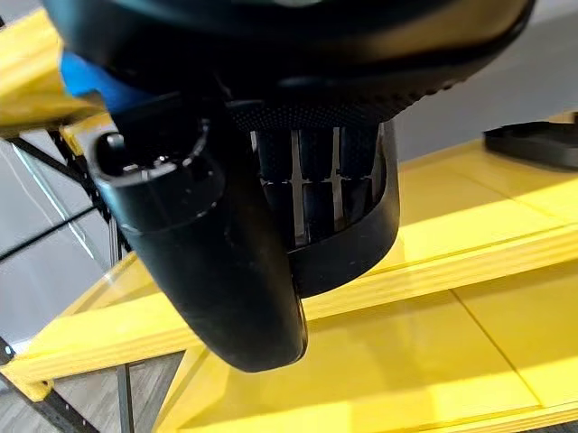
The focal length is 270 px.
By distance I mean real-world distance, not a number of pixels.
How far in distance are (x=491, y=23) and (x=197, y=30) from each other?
51 mm

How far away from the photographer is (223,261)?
6.7cm

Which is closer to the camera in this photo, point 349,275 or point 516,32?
point 516,32

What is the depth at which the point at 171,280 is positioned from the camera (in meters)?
0.067

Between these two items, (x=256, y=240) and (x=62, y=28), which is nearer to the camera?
(x=62, y=28)

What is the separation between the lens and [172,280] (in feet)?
0.220

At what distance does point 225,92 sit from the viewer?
0.056 metres

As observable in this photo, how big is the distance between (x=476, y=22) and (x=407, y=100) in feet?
0.054

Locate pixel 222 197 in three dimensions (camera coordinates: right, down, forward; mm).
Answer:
(-15, -6, 62)

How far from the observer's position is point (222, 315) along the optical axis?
7.4 centimetres

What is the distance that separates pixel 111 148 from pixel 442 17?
0.219ft

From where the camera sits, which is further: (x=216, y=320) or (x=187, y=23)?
(x=216, y=320)

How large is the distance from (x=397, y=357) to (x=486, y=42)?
48.2 cm

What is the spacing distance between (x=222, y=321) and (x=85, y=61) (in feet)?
0.211

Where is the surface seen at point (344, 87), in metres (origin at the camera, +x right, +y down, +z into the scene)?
(0.011, -0.028, 0.054)

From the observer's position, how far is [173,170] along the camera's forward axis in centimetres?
5.5

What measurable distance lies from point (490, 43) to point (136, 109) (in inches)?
2.71

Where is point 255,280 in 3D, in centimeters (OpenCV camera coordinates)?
(-0.9, 1.5, 7.2)

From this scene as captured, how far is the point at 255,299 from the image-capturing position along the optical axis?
0.074 m

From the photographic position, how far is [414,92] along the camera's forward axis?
5.7 centimetres

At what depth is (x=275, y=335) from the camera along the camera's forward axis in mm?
81
